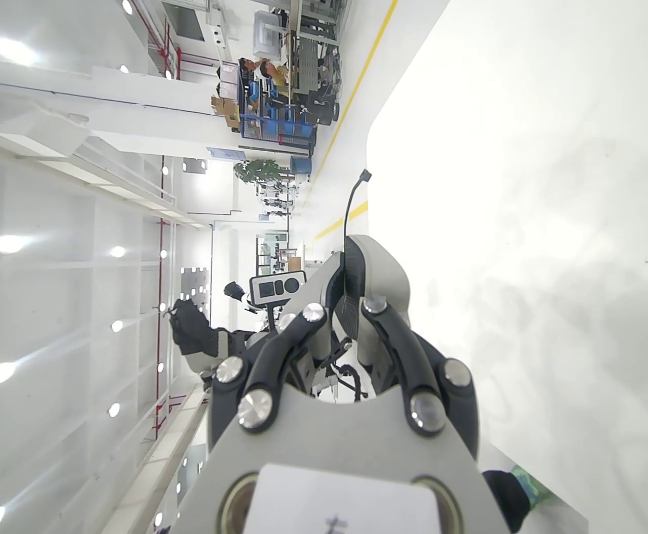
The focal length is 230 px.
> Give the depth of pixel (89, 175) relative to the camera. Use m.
3.76
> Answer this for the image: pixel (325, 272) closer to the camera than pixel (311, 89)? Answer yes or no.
yes
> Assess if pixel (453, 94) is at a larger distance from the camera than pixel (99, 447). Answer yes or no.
no
